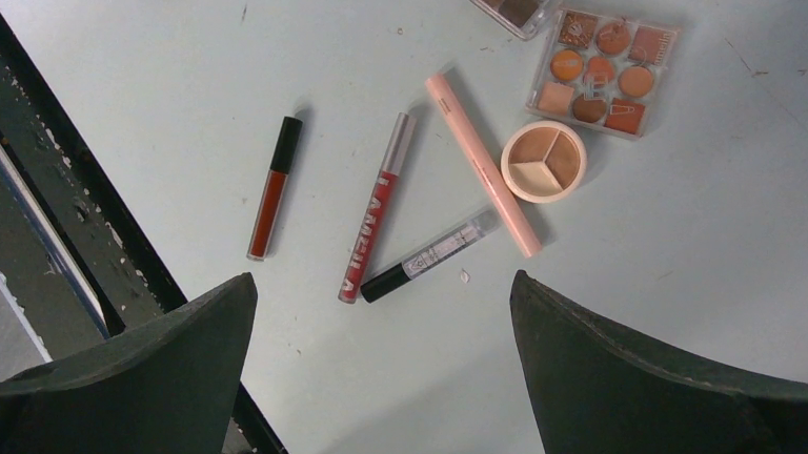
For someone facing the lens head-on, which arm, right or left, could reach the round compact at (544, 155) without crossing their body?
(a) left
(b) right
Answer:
(a) left
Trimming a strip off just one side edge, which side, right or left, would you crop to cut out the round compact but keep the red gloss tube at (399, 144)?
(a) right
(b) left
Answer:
(a) right
